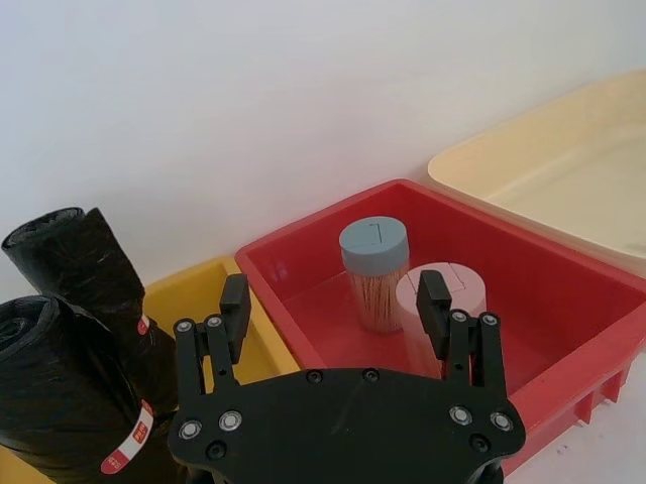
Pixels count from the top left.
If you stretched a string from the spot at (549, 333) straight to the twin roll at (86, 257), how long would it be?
12.3 inches.
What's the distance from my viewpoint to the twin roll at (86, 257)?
9.2 inches.
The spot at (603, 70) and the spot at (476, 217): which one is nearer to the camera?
The spot at (476, 217).
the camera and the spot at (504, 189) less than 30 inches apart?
Yes.
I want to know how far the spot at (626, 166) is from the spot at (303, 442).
21.2 inches.
